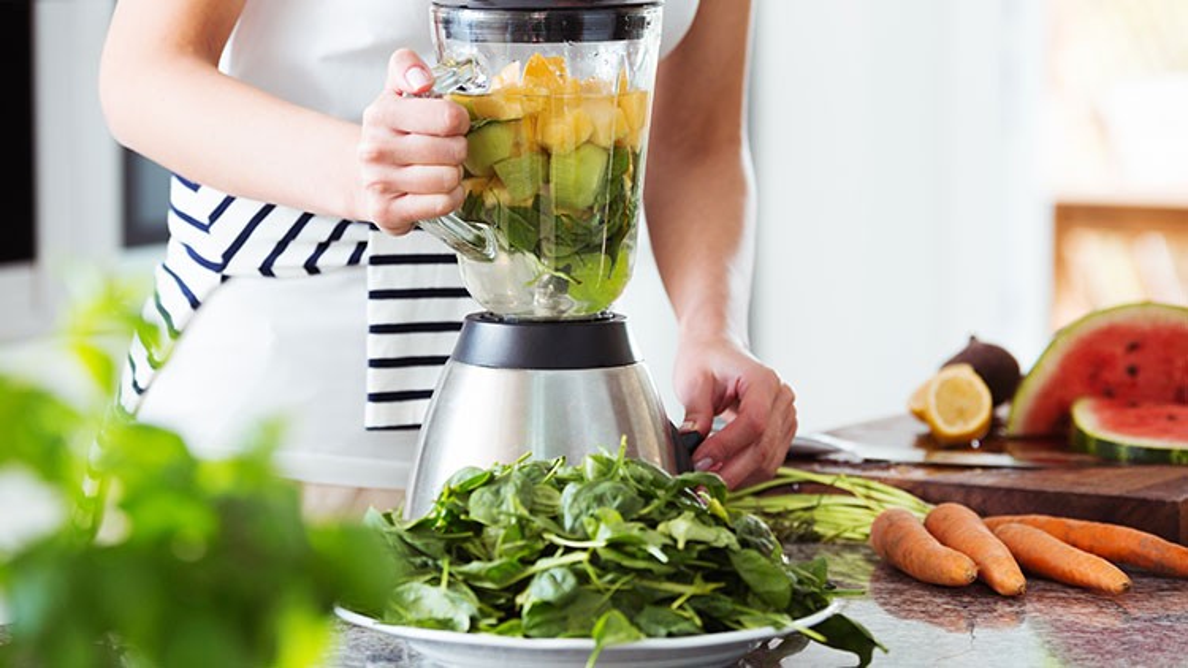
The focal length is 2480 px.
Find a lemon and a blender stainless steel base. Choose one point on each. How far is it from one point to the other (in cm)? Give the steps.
Lemon: at (957, 404), depth ≈ 208.7 cm
Blender stainless steel base: at (540, 402), depth ≈ 147.4 cm
Difference across the image ≈ 33.7 cm
Depth difference = 208.7 − 147.4 = 61.3 cm
Distance = √(difference across the image² + depth difference²) = √(33.7² + 61.3²) = 70.0 cm
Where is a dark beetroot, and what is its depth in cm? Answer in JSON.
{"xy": [990, 368], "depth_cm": 219.4}
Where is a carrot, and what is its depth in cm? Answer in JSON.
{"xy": [1060, 559], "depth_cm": 159.9}
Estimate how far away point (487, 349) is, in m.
1.487
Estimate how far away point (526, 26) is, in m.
1.490
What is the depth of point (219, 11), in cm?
166.1
